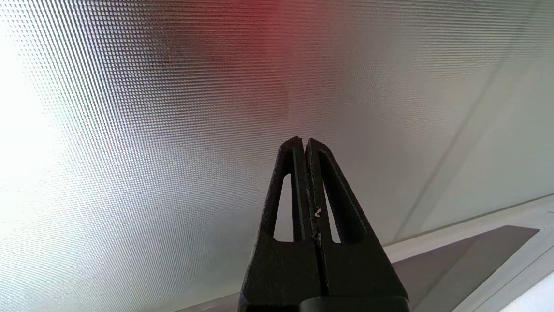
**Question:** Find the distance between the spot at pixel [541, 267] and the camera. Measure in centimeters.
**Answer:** It's about 48 centimeters away.

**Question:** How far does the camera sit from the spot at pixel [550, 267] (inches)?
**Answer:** It's about 19 inches away.

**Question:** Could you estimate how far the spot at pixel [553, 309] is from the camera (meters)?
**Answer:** The camera is 0.47 meters from the spot at pixel [553, 309].

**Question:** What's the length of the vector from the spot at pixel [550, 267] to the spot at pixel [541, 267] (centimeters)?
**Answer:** Best guess: 1 centimeter.

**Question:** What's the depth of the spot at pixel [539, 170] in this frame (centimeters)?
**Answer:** Roughly 37 centimeters from the viewpoint.

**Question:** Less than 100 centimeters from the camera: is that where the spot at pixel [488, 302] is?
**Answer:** yes

